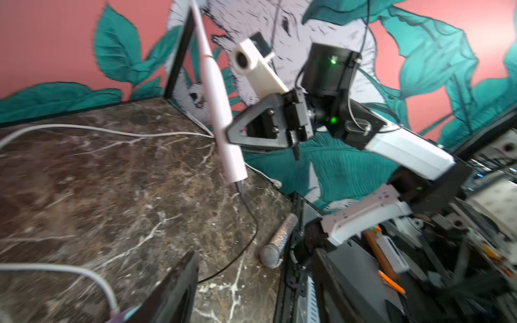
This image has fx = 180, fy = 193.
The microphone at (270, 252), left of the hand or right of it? Right!
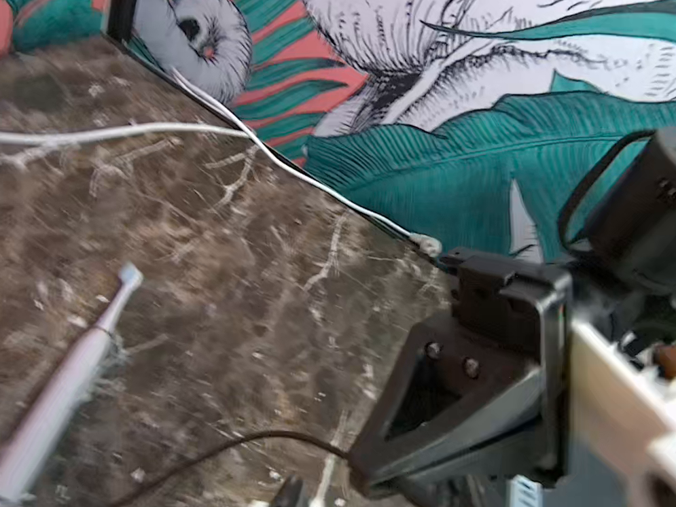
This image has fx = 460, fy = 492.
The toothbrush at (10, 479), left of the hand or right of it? Left!
